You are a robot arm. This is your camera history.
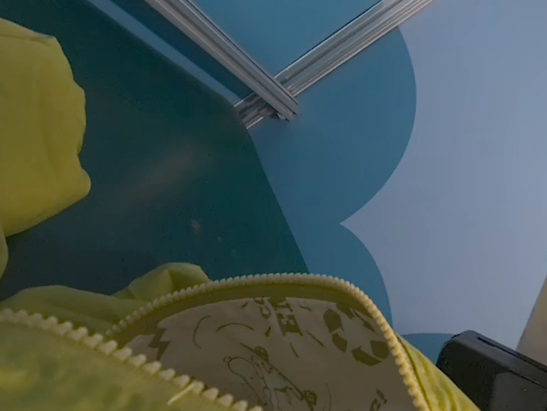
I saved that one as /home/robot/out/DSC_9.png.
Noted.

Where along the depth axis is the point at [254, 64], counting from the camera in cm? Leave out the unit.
74.4
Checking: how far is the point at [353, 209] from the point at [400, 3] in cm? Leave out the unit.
32.8
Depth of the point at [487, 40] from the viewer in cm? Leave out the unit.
74.6
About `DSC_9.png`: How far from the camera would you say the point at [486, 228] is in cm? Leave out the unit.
71.9
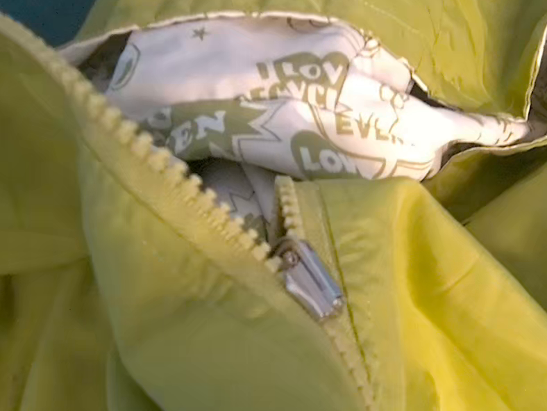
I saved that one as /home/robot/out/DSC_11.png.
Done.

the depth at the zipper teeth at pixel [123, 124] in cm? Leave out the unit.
9.9
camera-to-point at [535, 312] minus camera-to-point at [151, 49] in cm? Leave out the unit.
-4.0
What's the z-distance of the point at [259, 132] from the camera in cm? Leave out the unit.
17.6
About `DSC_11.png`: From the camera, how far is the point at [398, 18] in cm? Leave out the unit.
21.6
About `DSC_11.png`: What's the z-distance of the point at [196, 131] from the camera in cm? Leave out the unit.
17.7
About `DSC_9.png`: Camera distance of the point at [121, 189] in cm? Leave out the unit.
47.5
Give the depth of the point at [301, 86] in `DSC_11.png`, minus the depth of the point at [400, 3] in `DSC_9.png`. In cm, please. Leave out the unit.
-60.2
